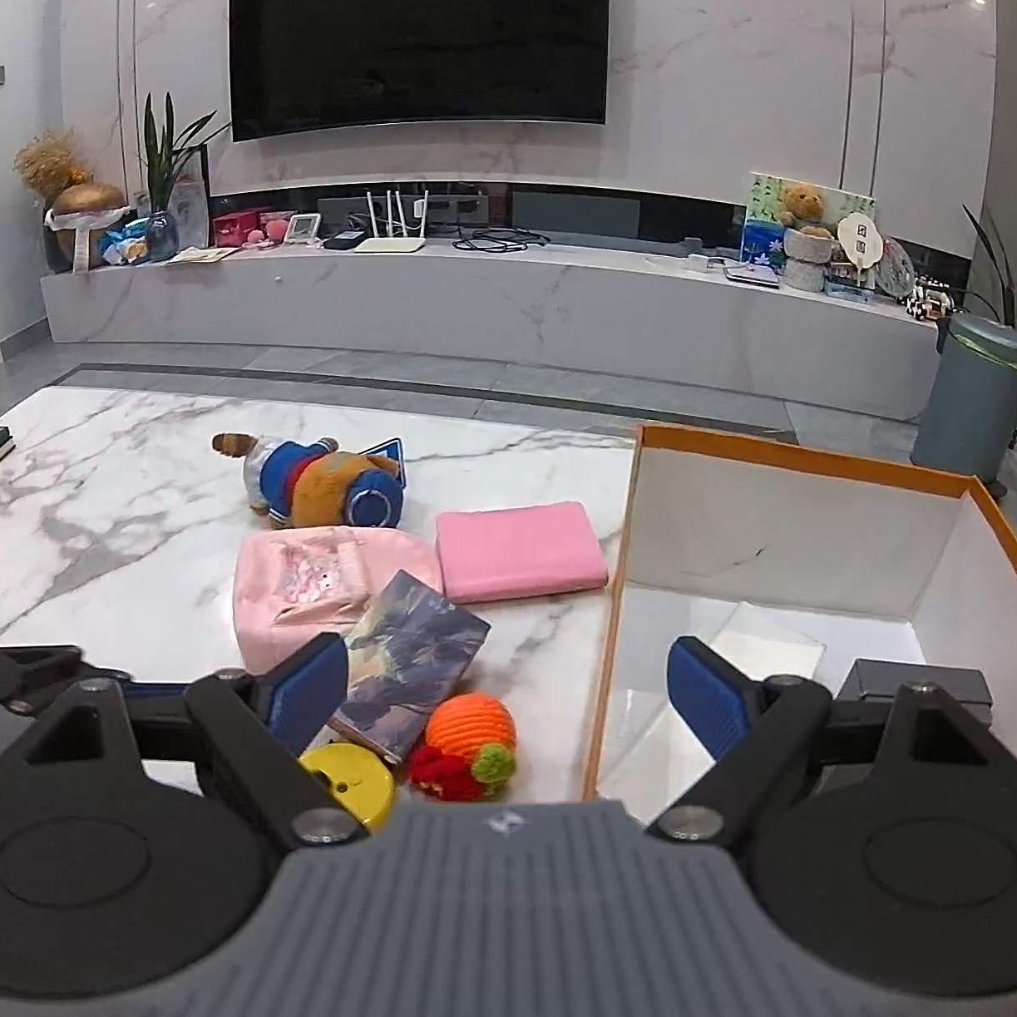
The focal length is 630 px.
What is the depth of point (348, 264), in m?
1.694
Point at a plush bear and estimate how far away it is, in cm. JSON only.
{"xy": [322, 481], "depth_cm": 40.2}
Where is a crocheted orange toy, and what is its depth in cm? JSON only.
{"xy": [468, 729], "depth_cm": 26.2}
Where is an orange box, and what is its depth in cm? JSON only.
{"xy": [770, 546], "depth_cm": 35.6}
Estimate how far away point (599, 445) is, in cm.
55.2
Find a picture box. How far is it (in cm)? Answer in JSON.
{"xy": [410, 659], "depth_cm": 29.4}
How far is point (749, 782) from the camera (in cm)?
6.5
